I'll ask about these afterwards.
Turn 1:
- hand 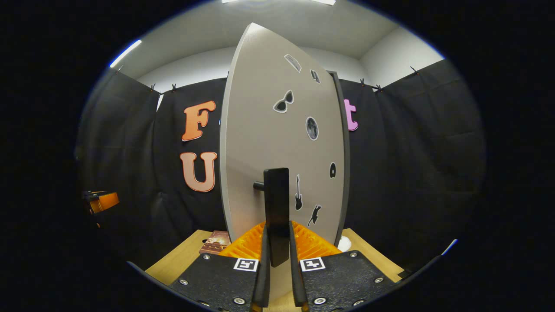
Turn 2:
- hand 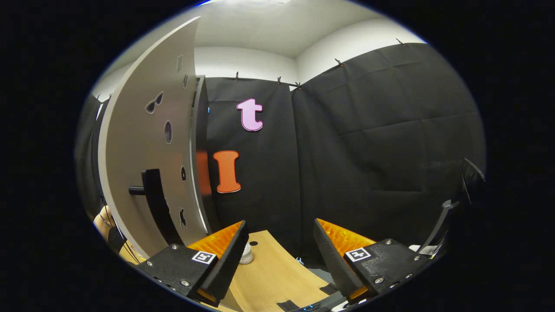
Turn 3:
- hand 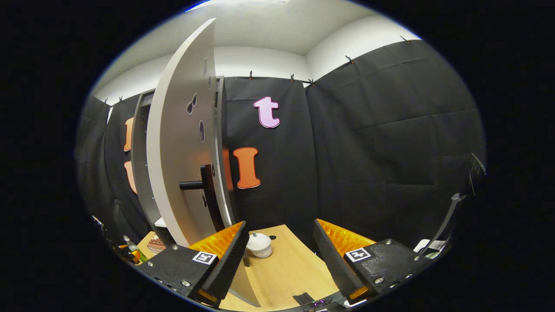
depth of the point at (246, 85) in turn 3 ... 106.7 cm
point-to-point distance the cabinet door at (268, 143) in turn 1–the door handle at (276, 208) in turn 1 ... 8.9 cm
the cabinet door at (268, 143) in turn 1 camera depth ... 16.9 cm
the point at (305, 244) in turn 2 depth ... 118.5 cm
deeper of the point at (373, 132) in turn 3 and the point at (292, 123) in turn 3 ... the point at (292, 123) in turn 3
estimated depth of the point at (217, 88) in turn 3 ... 47.3 cm
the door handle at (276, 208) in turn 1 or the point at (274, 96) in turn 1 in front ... the door handle at (276, 208) in turn 1
